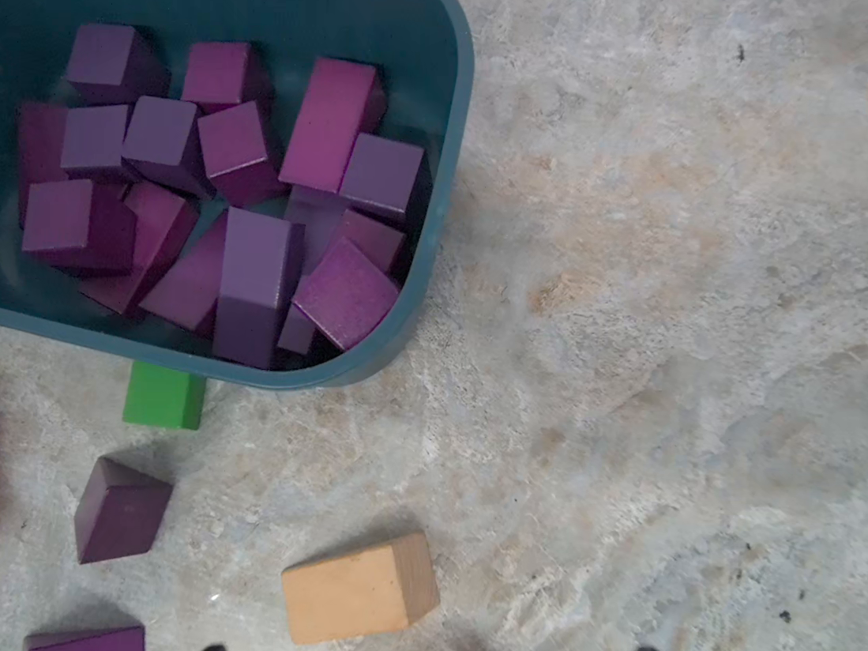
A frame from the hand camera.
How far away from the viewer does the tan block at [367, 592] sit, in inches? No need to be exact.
8
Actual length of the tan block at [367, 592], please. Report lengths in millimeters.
64
